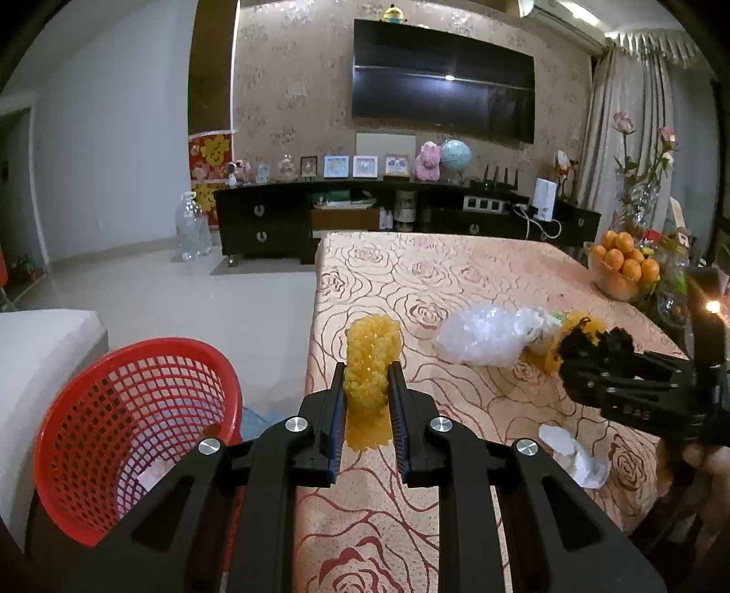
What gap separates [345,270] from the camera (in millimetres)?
483

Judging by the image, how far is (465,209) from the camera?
4.384ft

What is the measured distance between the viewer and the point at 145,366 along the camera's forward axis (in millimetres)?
213

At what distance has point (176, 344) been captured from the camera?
0.709 feet

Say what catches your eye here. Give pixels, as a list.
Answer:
- yellow foam fruit net (371, 369)
- red mesh basket (132, 428)

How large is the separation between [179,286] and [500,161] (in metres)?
2.148

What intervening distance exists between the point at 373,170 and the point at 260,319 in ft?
2.943

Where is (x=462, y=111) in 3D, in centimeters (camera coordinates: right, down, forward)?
(59.3, -117.6, 135.7)

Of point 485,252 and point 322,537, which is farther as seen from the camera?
point 485,252

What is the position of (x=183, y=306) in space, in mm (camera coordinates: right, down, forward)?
(-835, 14, 1102)

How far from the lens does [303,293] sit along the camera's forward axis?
1224mm

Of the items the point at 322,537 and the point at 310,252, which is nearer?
the point at 322,537

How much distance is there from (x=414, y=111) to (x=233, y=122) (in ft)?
3.699

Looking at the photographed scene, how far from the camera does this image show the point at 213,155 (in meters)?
1.454

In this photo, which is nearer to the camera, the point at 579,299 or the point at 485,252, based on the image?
the point at 579,299

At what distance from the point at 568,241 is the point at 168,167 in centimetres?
271.7

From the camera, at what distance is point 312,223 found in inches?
55.02

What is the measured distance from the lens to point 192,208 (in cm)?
147.4
